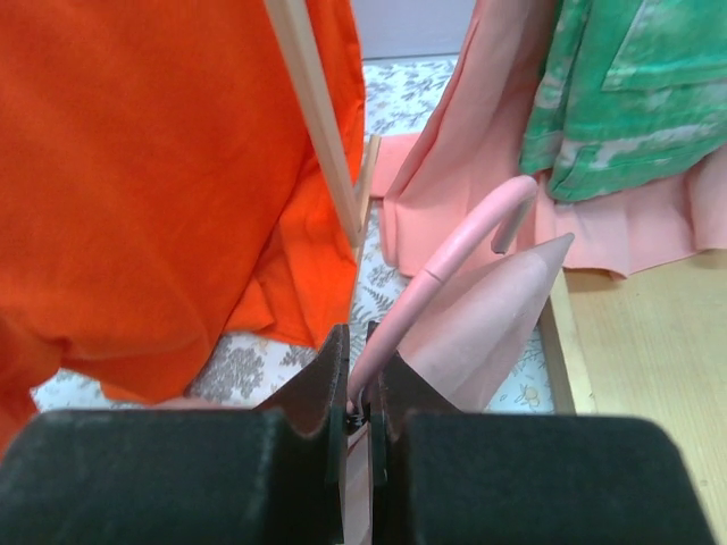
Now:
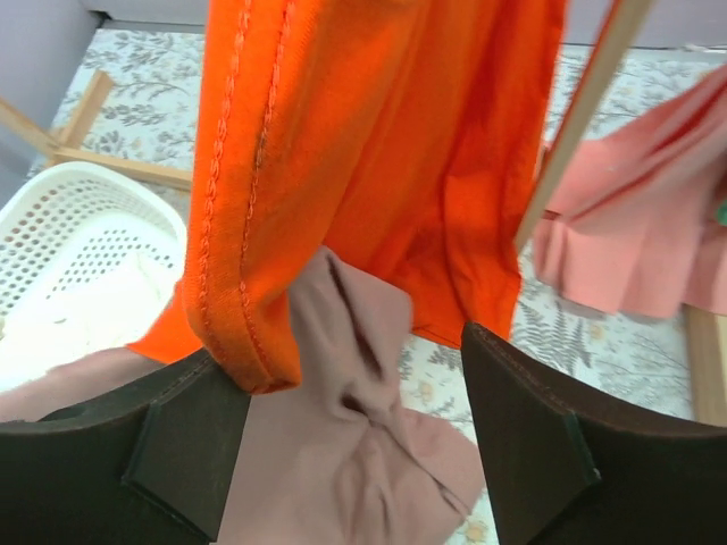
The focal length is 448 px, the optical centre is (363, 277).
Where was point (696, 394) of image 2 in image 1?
[545, 351]
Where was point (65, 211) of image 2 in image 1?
out of view
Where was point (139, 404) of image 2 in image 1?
on the gripper
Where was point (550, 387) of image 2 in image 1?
on the gripper
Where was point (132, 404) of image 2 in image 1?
on the gripper
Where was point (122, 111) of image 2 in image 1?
out of view
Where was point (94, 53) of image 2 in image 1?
out of view
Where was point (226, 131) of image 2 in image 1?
out of view
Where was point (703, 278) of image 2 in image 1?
[526, 232]
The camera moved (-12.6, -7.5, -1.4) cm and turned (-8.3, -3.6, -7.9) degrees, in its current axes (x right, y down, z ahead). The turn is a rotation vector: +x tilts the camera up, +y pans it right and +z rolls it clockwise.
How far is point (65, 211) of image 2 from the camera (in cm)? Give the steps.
Same point in image 1: out of view, so can't triangulate
Depth by eye: about 52.8 cm
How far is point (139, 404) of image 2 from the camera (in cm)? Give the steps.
Same point in image 1: it moves with the camera, so can't triangulate
Depth by eye: about 8.0 cm
